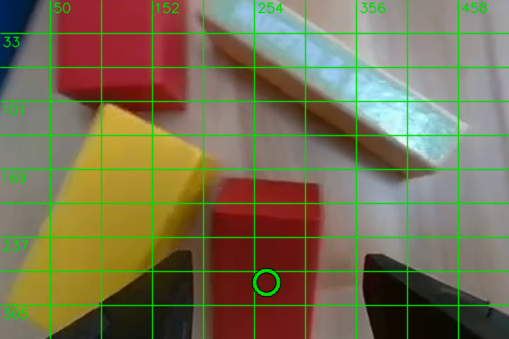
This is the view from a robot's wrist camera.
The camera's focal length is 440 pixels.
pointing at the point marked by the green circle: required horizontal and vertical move left: 0.1 inches; down: 0.4 inches
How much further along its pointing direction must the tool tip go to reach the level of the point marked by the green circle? ~0.4 inches
